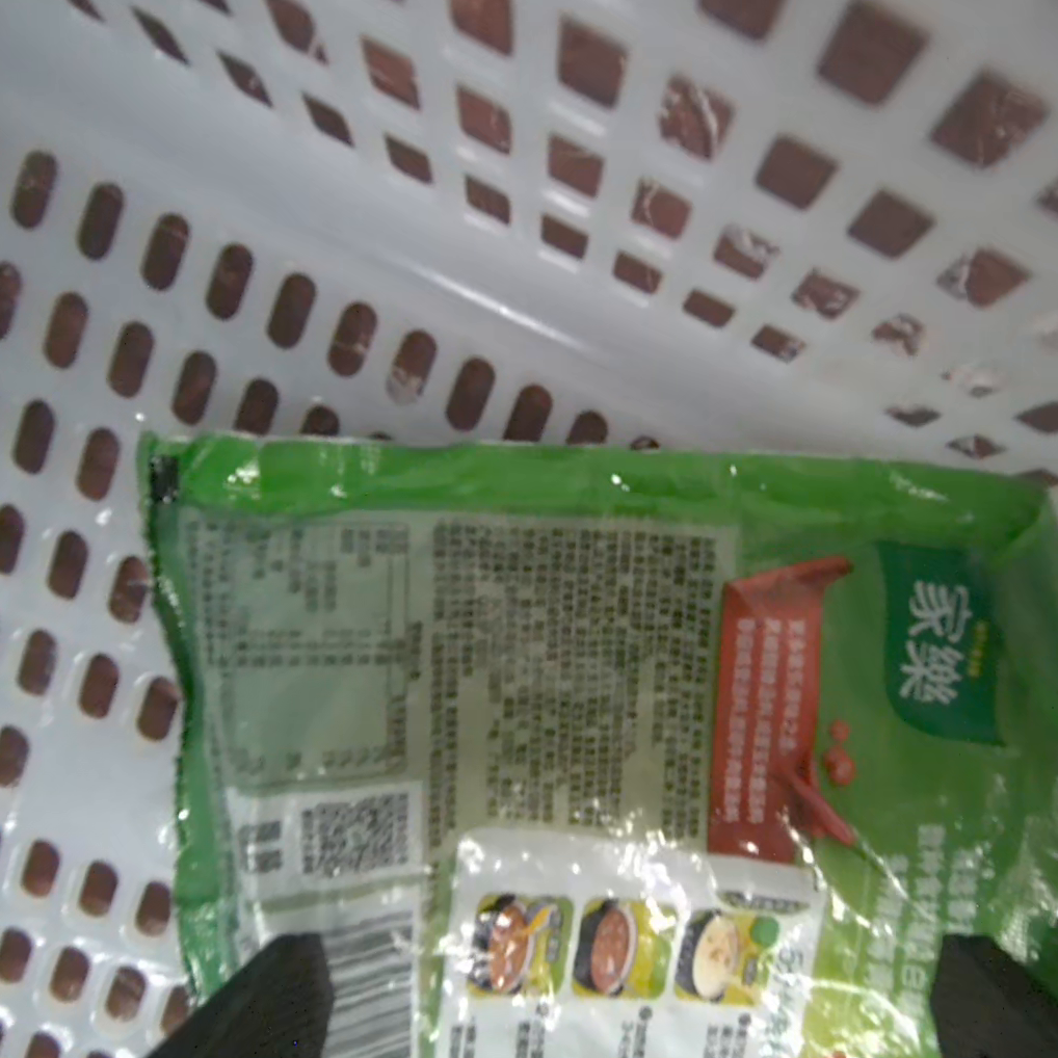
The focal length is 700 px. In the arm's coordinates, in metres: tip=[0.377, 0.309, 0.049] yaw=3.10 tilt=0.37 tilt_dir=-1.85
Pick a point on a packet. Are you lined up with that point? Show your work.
Packet: pixel (638, 732)
Spot straight below the gripper: (617, 886)
Error right in the picture ≈ 0.003 m
Error up in the picture ≈ 0.024 m
Picture right, in the arm's axes = (cos(yaw), sin(yaw)) = (cos(3.10), sin(3.10)) = (-0.999, 0.042)
Picture up, in the arm's axes = (-sin(yaw), cos(yaw)) = (-0.042, -0.999)
Move = error right × picture right + error up × picture up = 0.003 × (-0.999, 0.042) + 0.024 × (-0.042, -0.999) = (-0.004, -0.024) m
Target = tip + move = (0.377, 0.309) + (-0.004, -0.024) = (0.373, 0.285) m
Distance to move = √((-0.004)² + (-0.024)²) = 0.024 m
Lined up (within 0.02 m)? 0.024 ≥ 0.02, so no
